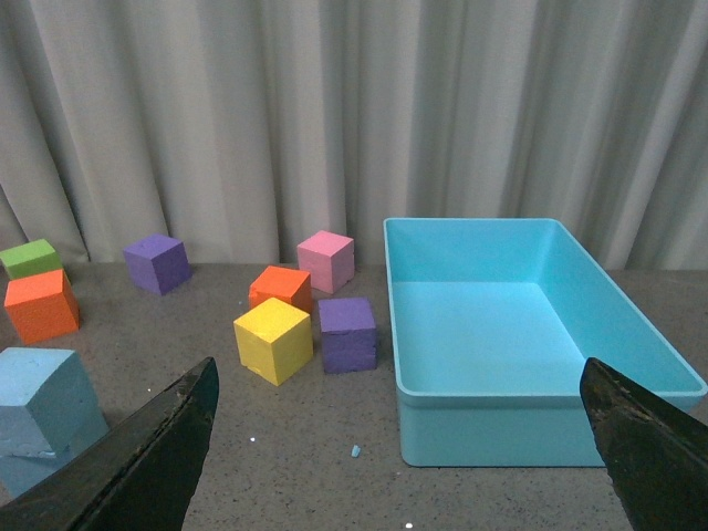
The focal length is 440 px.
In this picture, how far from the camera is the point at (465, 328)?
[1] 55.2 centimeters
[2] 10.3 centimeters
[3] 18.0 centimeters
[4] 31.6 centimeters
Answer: [1]
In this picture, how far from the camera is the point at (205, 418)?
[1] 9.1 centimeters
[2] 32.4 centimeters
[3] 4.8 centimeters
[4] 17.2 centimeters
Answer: [1]
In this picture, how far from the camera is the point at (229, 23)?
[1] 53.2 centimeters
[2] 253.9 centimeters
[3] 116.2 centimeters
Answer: [1]
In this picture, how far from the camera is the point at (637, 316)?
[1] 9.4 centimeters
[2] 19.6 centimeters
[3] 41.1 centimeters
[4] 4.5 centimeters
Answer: [3]
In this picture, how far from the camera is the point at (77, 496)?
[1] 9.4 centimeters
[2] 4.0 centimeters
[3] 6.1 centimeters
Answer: [3]
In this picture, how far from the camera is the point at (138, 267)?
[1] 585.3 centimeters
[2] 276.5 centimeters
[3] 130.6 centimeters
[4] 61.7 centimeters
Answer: [4]
